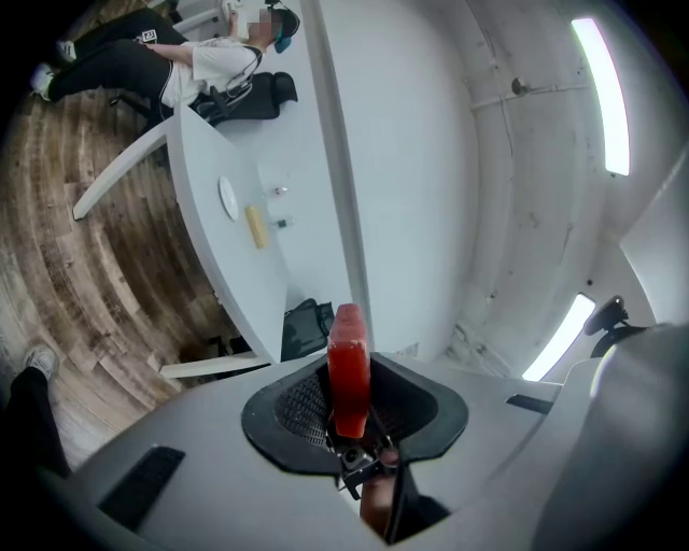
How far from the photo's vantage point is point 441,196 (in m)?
1.43

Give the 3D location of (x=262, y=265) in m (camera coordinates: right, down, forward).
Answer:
(-0.445, -0.052, 0.791)

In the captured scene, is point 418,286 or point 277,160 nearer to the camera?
point 277,160

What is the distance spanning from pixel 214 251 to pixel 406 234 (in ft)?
4.94

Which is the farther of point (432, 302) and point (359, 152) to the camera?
point (432, 302)

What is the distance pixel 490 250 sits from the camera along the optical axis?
159.6cm

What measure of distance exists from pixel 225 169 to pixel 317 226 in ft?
2.96

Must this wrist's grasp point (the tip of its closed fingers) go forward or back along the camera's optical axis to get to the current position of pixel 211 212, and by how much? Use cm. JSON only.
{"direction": "forward", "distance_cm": 28.2}

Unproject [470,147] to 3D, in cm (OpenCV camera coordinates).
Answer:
(137.3, -141.6, 126.0)

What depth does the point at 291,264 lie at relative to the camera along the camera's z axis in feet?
4.75

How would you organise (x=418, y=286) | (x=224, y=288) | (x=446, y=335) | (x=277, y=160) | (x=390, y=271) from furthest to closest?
(x=446, y=335)
(x=418, y=286)
(x=390, y=271)
(x=277, y=160)
(x=224, y=288)

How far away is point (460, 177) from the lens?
1383 millimetres

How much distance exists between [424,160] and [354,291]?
4.917 ft

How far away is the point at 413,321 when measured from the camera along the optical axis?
2.09 m

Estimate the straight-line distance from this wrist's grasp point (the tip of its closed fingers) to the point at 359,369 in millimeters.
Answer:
37

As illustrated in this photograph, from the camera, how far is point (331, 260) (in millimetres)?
1561

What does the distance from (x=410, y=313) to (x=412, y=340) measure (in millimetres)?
606

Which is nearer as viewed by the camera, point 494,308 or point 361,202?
point 361,202

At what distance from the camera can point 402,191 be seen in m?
1.31

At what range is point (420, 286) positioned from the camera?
1.84 m

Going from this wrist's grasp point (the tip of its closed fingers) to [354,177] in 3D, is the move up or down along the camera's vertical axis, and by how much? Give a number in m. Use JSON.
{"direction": "up", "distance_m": 0.823}

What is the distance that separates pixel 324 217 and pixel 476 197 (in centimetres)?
181.2

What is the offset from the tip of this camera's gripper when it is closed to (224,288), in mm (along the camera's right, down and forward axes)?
(-381, -11, 315)

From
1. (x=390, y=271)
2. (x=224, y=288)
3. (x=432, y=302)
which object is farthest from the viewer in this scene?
(x=432, y=302)

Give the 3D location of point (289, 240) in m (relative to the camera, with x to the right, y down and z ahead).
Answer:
(-0.509, -0.304, 1.355)

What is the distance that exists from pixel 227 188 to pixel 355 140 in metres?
1.02

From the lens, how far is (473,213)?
63.89 inches
